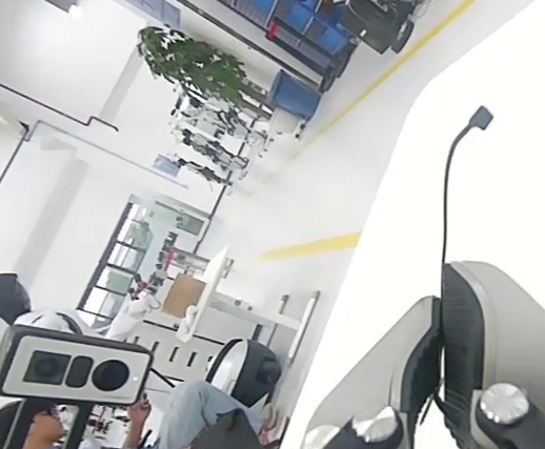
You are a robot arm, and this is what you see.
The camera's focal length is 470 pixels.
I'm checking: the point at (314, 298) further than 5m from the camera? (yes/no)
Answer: no
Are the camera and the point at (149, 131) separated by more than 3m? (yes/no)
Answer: yes
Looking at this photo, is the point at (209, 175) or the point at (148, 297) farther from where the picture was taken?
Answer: the point at (209, 175)
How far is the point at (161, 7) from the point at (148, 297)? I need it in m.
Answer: 3.60m
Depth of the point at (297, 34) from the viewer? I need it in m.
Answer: 4.97m
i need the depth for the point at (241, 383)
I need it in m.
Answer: 2.92m
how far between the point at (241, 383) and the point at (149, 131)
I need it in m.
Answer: 4.39m
